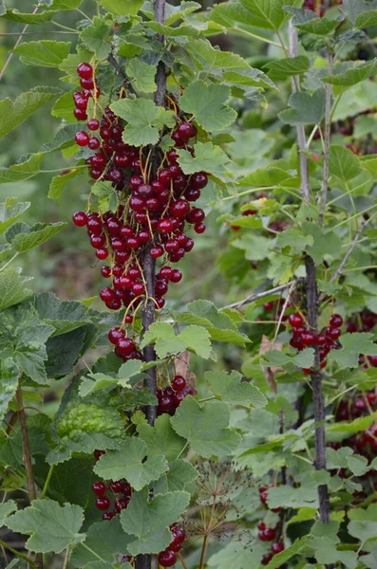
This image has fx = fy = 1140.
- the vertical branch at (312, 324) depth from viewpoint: 83.1 cm
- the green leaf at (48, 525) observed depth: 63.9 cm
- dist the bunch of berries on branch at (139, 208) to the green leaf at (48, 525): 19.0 cm
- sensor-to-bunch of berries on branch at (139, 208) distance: 67.3 cm
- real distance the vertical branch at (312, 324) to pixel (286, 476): 19.5 cm
